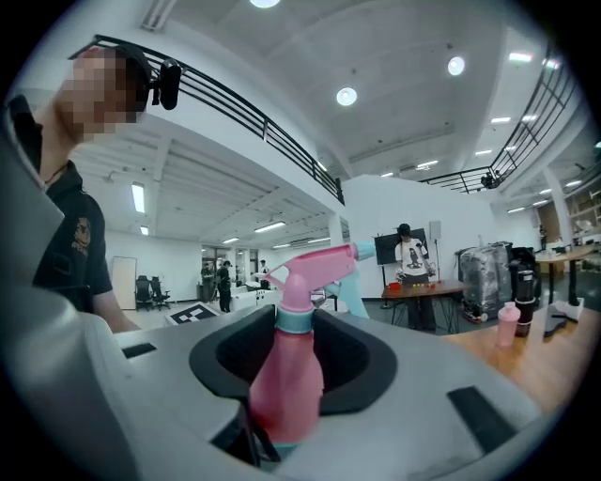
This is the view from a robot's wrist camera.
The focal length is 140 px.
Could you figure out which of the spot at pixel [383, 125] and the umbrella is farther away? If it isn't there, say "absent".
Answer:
absent
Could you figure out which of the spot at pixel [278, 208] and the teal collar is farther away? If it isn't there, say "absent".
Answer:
Comparing the teal collar and the spot at pixel [278, 208], the more distant object is the spot at pixel [278, 208].
